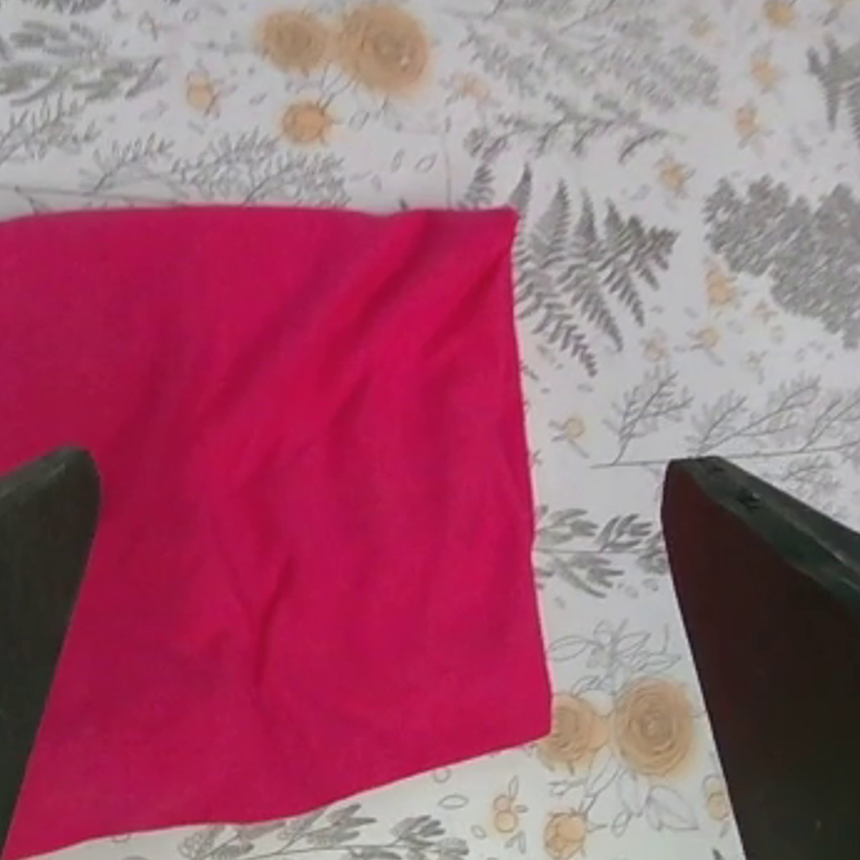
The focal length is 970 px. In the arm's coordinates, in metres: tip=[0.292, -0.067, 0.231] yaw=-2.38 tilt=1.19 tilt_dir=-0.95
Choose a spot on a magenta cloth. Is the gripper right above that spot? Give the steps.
Magenta cloth: at (302, 634)
Where the gripper would land: (184, 566)
Error right in the picture ≈ 0.044 m
Error up in the picture ≈ -0.022 m
Picture right, in the arm's axes = (cos(yaw), sin(yaw)) = (cos(-2.38), sin(-2.38)) = (-0.724, -0.690)
Picture up, in the arm's axes = (-sin(yaw), cos(yaw)) = (0.690, -0.724)
Move = error right · picture right + error up · picture up = 0.044 · (-0.724, -0.690) + (-0.022) · (0.690, -0.724) = (-0.047, -0.014) m
New position = tip + move = (0.292, -0.067) + (-0.047, -0.014) = (0.245, -0.081) m
Length of the move = √((-0.047)² + (-0.014)²) = 0.049 m
Lined up (within 0.02 m)? 0.049 ≥ 0.02, so no
